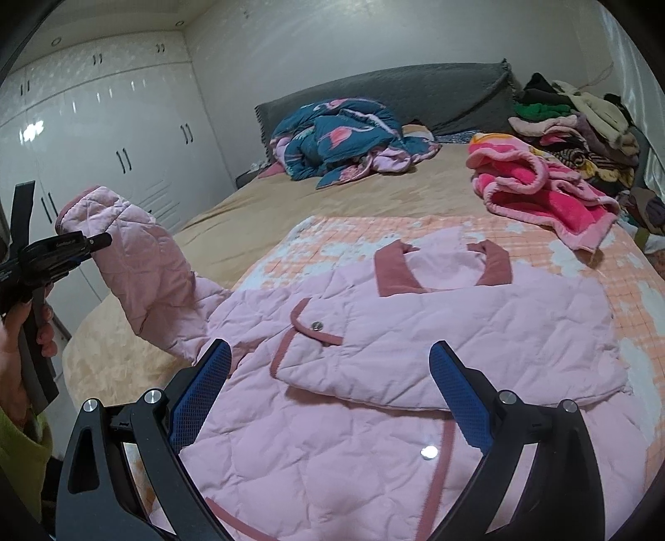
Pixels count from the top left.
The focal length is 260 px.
### What's the z-distance of pixel (138, 388) from the camera (inches)?
13.6 in or so.

### Estimate depth: pixel (204, 77). (in inches)
The depth is 76.3 in.

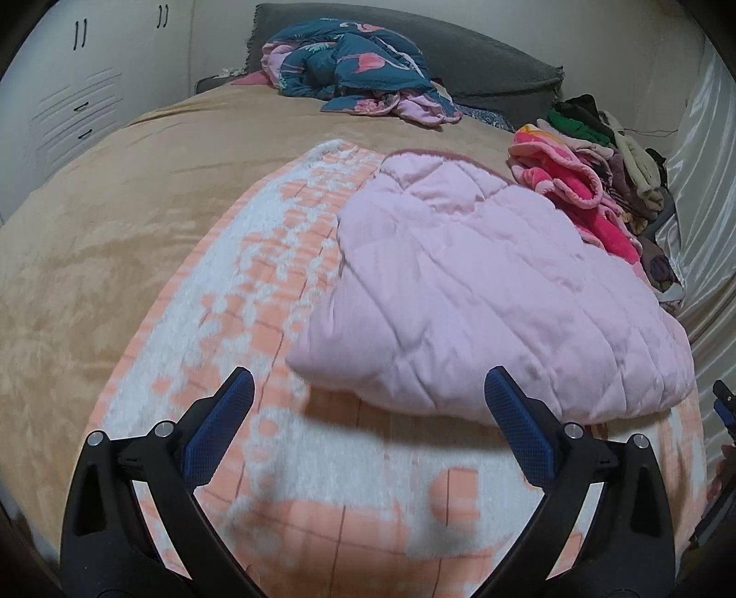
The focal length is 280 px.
### What's the z-distance of pixel (141, 259) from the camera (inches)?
10.6 in or so.

### Estimate depth: pixel (299, 105). (in inches)
The depth is 34.3 in.

